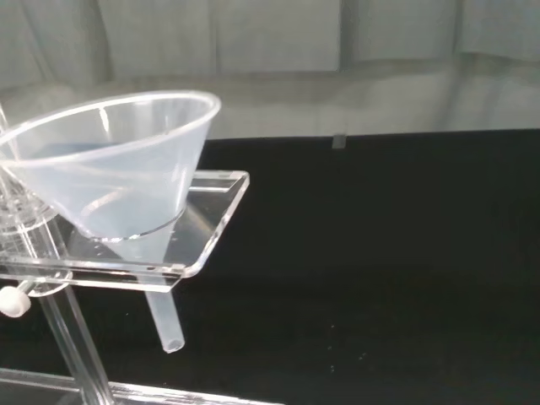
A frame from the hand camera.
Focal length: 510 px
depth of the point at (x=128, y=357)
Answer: 40.0 centimeters
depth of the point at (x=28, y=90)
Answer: 111.9 centimeters
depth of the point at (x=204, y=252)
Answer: 19.4 centimeters
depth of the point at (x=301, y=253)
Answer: 49.5 centimeters
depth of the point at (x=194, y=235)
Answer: 20.5 centimeters
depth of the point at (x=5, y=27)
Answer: 104.8 centimeters
